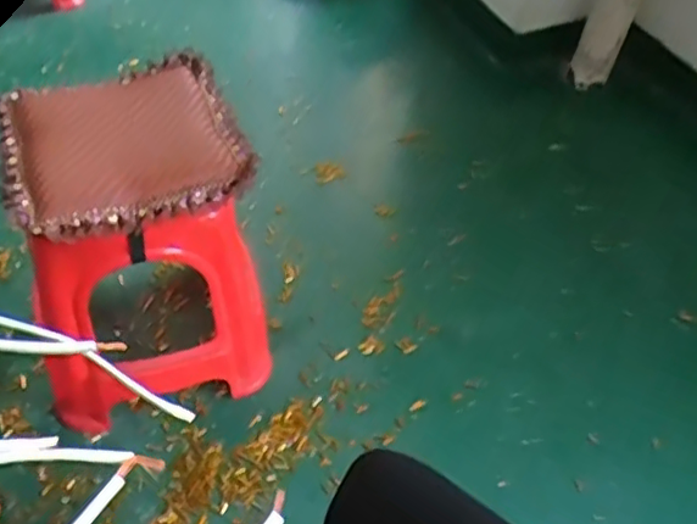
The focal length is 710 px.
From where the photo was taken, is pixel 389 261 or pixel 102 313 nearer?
pixel 102 313

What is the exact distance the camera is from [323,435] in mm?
1267

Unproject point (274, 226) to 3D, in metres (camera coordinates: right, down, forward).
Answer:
(-0.163, -0.079, 1.559)

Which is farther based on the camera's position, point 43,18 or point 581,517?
point 43,18

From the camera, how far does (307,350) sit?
1371 millimetres

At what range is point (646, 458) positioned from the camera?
1249 millimetres

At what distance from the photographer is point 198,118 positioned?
1052mm

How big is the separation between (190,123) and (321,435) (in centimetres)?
58.9

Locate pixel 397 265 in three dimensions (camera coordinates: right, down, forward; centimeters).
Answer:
(11.3, 0.7, 162.3)

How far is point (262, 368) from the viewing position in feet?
4.253

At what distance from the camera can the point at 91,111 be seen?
41.29 inches

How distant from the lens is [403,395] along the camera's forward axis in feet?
4.345

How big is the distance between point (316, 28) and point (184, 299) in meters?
1.398

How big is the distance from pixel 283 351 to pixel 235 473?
0.873 ft

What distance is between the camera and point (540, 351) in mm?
1435

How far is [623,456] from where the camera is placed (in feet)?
4.072

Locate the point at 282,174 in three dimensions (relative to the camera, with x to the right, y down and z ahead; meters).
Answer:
(-0.160, -0.210, 1.705)

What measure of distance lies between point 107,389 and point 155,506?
210 mm

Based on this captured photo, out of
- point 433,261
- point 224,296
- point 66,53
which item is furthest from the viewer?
point 66,53

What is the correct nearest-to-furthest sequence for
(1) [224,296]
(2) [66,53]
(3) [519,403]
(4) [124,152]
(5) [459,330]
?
(4) [124,152] → (1) [224,296] → (3) [519,403] → (5) [459,330] → (2) [66,53]

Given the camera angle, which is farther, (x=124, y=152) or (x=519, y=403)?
(x=519, y=403)

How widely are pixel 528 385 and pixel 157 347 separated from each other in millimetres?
722
